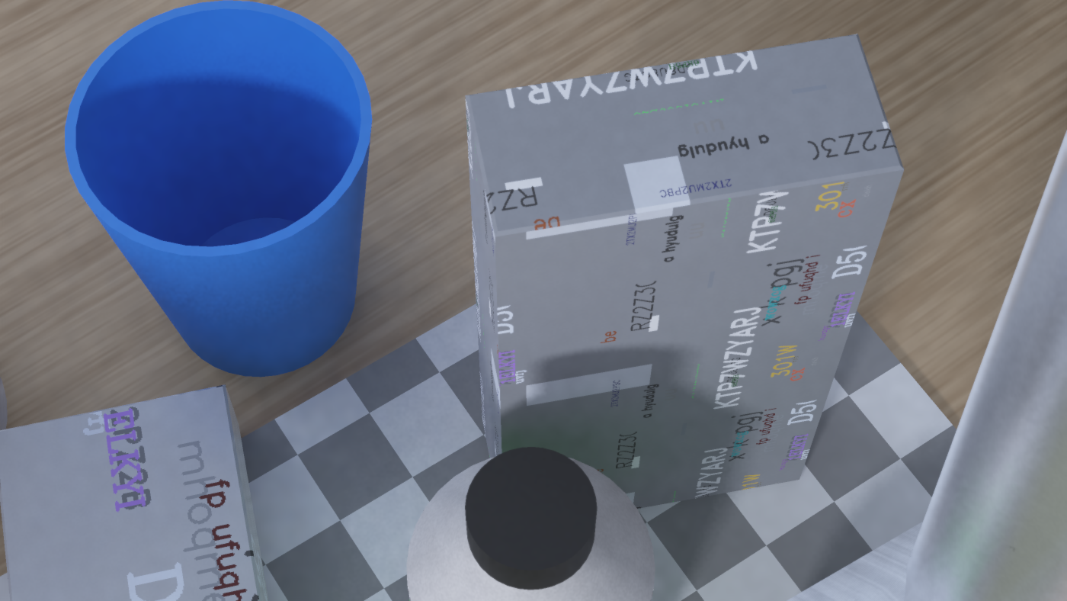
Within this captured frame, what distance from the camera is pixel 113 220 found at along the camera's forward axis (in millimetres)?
485

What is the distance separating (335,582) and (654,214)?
7.64 inches

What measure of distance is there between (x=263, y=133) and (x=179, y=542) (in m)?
0.130

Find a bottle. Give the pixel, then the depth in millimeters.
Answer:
[530,535], 411 millimeters

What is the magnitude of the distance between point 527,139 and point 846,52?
7.6 centimetres

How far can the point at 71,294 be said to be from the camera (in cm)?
58.6

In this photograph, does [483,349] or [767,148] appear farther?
[483,349]

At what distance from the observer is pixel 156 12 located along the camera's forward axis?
25.15 inches

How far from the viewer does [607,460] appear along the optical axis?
1.674 feet

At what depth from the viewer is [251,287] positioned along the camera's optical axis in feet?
1.649

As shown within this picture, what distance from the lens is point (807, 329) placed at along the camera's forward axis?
0.461m

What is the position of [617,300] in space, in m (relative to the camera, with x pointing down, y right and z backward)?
(0.000, 0.020, -0.427)

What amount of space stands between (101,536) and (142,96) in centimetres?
12.7

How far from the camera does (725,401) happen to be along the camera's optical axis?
490 mm

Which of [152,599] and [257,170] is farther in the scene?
[257,170]

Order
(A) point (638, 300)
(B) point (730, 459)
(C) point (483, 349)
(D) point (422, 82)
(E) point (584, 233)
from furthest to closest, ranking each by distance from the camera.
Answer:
(D) point (422, 82), (B) point (730, 459), (C) point (483, 349), (A) point (638, 300), (E) point (584, 233)

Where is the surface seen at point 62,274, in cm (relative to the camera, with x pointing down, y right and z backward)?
(-0.8, -15.2, -58.9)

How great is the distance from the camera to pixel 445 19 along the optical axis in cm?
63.8
